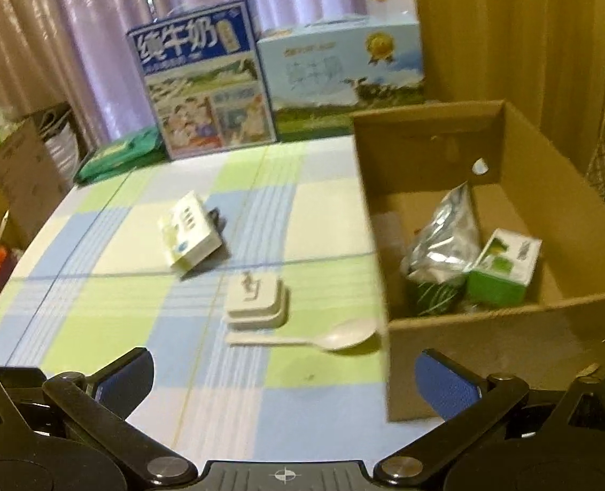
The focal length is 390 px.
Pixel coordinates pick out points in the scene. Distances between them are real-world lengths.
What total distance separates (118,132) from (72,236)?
1293 mm

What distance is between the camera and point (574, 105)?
762 mm

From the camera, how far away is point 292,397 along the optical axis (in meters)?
0.34

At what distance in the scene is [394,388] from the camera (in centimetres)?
26.9

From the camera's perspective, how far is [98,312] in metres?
0.47

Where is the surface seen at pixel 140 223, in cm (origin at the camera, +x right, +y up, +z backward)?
(-26.2, 3.7, -61.1)

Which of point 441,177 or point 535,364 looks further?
point 441,177

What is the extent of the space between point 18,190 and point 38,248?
0.77 meters

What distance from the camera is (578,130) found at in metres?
0.80

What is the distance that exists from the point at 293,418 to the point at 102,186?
63.2cm

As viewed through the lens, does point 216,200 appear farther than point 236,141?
No

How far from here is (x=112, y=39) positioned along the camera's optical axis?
1415 millimetres

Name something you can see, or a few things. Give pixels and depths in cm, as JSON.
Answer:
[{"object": "green box", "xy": [505, 269], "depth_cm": 33.6}, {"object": "silver pouch", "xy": [443, 242], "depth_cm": 37.9}]

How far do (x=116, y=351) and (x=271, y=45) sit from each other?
1.711 ft

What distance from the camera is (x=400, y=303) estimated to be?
1.099ft

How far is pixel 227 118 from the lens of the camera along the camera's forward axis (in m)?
0.70

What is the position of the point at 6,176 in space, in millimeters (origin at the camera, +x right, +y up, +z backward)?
(-1006, 245, -1083)

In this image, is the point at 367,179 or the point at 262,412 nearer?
the point at 262,412
